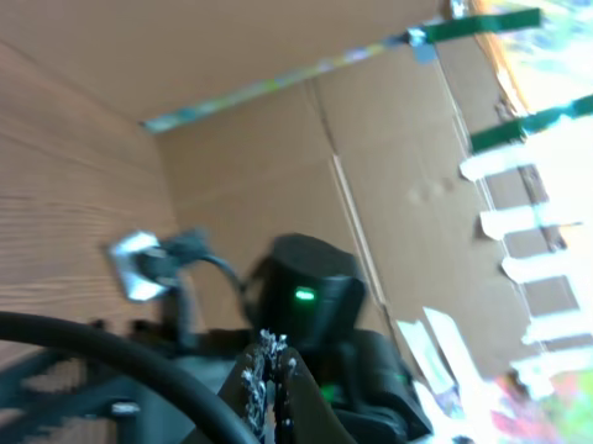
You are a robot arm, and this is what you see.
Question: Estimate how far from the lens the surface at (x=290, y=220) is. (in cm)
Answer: 101.2 centimetres.

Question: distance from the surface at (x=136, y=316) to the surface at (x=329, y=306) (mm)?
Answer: 569 millimetres.

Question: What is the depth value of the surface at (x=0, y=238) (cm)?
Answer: 47.2 centimetres.

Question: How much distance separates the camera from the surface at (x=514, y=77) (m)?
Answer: 0.966 metres.

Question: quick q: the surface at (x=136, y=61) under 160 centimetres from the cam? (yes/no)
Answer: Yes.

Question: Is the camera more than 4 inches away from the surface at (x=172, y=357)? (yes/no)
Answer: Yes.

